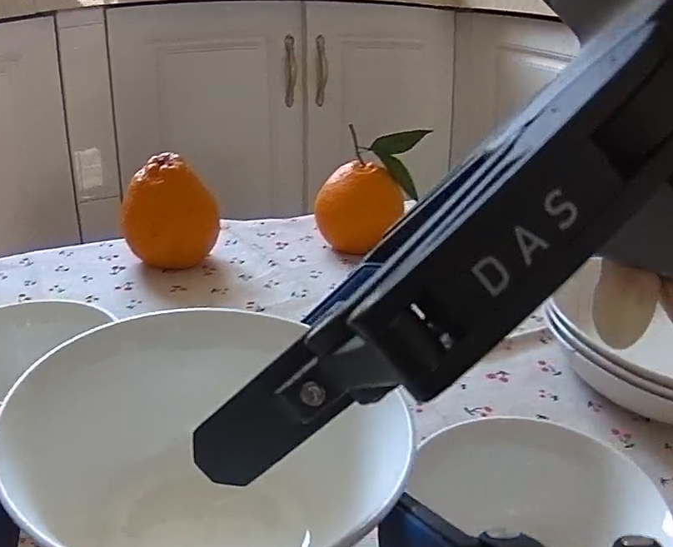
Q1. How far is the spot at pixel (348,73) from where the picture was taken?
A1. Around 122.9 cm

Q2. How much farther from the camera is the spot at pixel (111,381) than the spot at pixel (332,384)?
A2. Around 7.0 cm

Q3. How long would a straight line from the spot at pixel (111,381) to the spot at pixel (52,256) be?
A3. Around 38.2 cm

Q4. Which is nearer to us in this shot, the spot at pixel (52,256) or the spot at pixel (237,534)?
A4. The spot at pixel (237,534)

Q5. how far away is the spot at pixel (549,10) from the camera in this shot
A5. Around 100.9 cm

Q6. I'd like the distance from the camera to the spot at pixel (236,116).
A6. Around 115.4 cm

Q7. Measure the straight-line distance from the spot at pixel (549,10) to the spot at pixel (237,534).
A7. Around 109.3 cm

